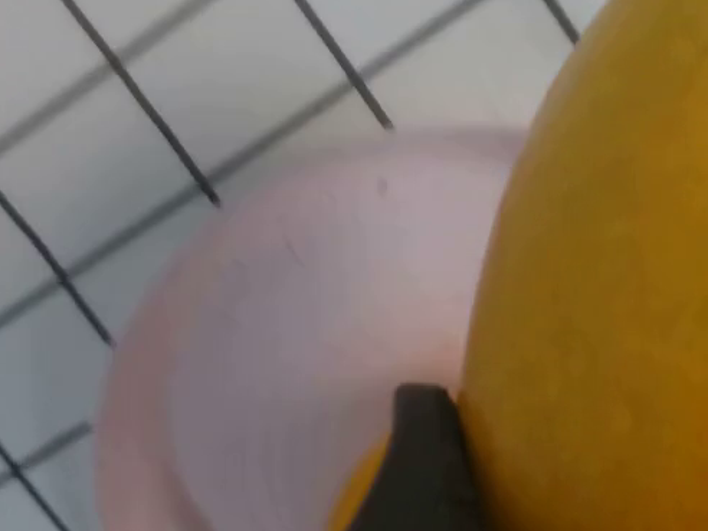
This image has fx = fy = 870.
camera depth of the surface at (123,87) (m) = 0.223
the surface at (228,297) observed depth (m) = 0.223
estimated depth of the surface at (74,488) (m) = 0.251
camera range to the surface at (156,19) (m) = 0.218
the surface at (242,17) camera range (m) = 0.214
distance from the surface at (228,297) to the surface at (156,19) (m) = 0.072
